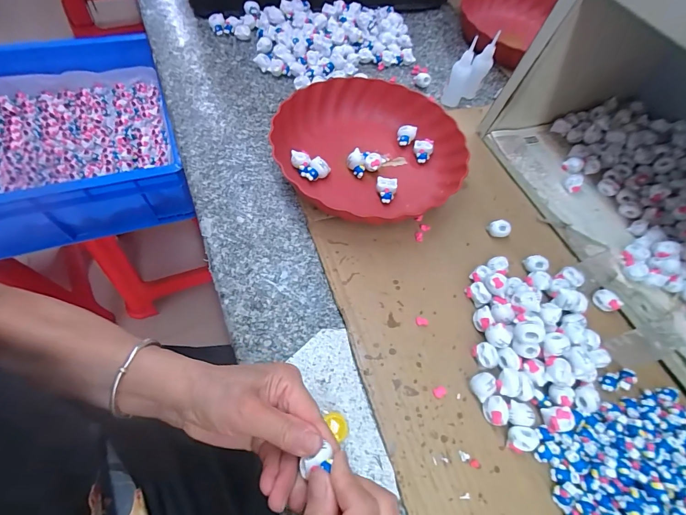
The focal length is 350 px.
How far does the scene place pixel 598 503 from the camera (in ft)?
0.99

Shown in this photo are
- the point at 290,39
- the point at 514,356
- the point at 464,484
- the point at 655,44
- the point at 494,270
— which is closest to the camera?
the point at 464,484

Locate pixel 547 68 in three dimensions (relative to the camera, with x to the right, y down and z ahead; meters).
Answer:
(0.254, -0.234, 0.432)

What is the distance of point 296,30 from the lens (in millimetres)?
606

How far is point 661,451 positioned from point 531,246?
0.24 meters

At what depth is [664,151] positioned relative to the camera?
50.4 centimetres

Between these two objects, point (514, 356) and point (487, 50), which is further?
point (487, 50)

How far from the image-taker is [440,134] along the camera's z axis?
0.48m

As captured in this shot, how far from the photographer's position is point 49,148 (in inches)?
27.42

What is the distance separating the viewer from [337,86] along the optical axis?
50.4 centimetres

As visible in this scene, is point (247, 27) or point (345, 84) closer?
point (345, 84)

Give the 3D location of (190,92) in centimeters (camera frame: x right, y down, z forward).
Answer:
(-23.4, -25.2, 53.1)

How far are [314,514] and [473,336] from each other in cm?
24.4

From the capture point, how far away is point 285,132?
18.26 inches

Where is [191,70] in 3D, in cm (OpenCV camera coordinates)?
(-24.6, -30.3, 56.3)

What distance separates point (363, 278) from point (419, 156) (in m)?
0.20

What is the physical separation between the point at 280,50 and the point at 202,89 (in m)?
0.15

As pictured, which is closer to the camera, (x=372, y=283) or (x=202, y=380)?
(x=202, y=380)

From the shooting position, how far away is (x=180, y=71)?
55.7 cm

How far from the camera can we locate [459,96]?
1.924 feet

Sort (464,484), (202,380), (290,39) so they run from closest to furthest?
(202,380)
(464,484)
(290,39)

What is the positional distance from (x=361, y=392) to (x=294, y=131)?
0.34 meters

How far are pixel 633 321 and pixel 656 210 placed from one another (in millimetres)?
179
